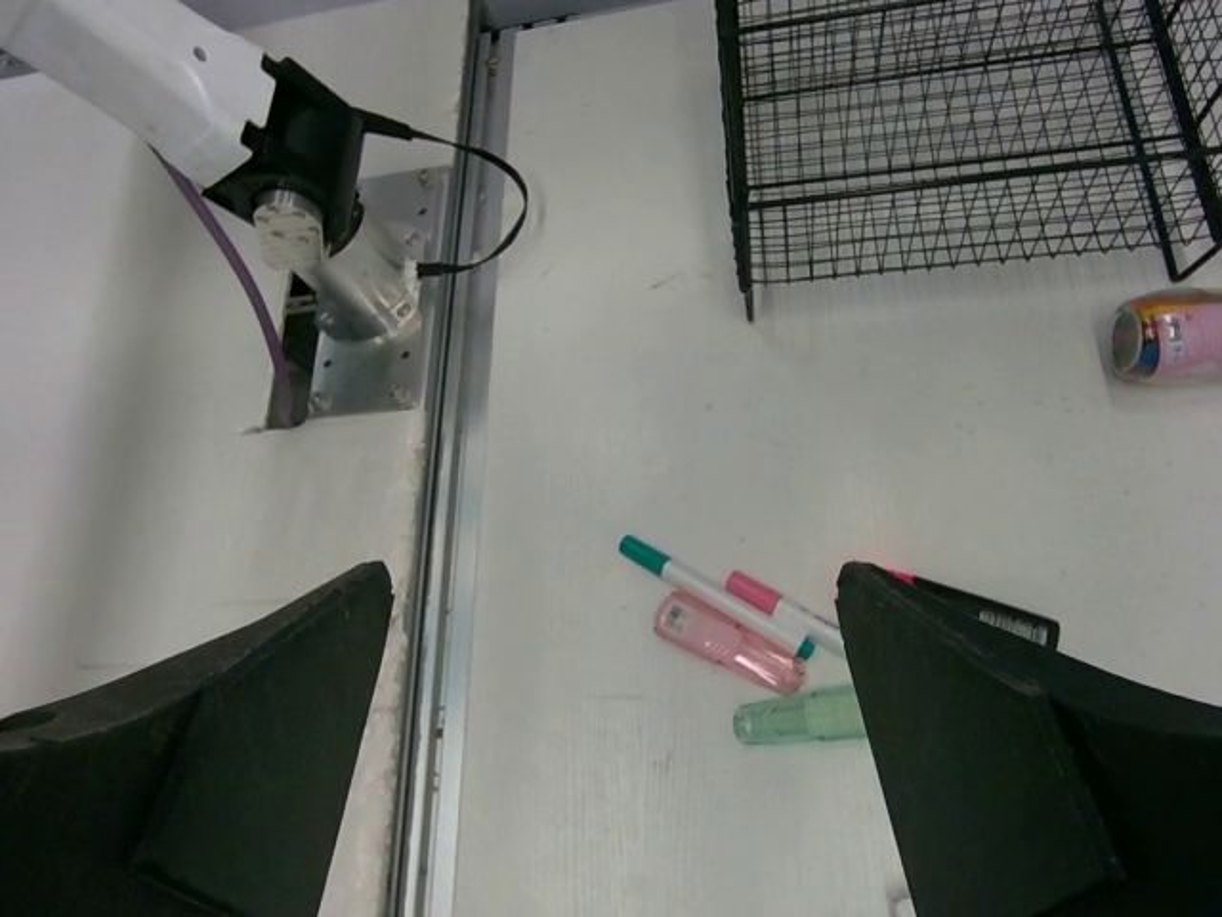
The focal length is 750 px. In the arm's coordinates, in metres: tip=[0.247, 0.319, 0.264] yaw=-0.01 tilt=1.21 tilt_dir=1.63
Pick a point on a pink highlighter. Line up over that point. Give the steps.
Pink highlighter: pixel (694, 625)
Where the gripper would land: (722, 687)
Gap right in the image: about -0.012 m
Gap up in the image: about 0.032 m
Image right, in the arm's axes = (cos(yaw), sin(yaw)) = (cos(-0.01), sin(-0.01)) = (1.000, -0.010)
Image up, in the arm's axes = (-sin(yaw), cos(yaw)) = (0.010, 1.000)
Move = gap right * image right + gap up * image up = -0.012 * (1.000, -0.010) + 0.032 * (0.010, 1.000) = (-0.012, 0.032) m
New position = tip + move = (0.247, 0.319) + (-0.012, 0.032) = (0.235, 0.351) m
Distance to move = sqrt((-0.012)^2 + 0.032^2) = 0.034 m
Lined up before the move (within 0.02 m)? 0.034 >= 0.02, so no
